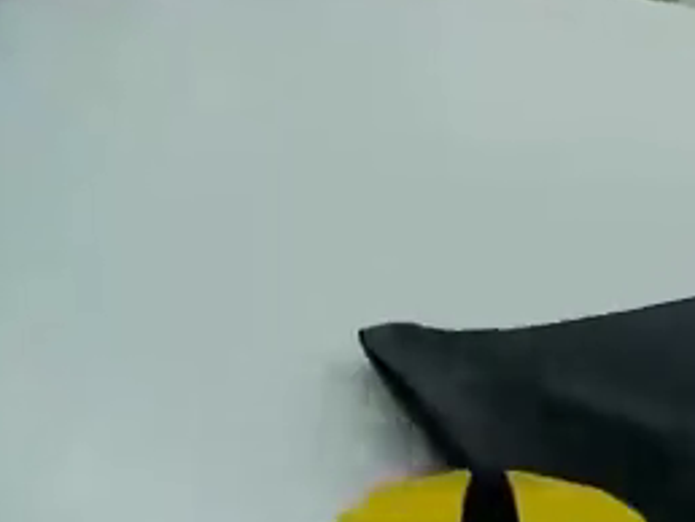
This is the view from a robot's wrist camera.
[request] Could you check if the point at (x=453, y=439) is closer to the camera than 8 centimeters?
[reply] nope
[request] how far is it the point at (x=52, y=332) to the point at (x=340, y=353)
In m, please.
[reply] roughly 0.119 meters
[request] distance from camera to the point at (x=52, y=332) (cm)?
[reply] roughly 20.7 centimeters
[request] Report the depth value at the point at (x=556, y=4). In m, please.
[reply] roughly 0.663 meters
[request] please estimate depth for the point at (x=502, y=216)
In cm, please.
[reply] roughly 26.0 centimeters
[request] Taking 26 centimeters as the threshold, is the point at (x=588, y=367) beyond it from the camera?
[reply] nope
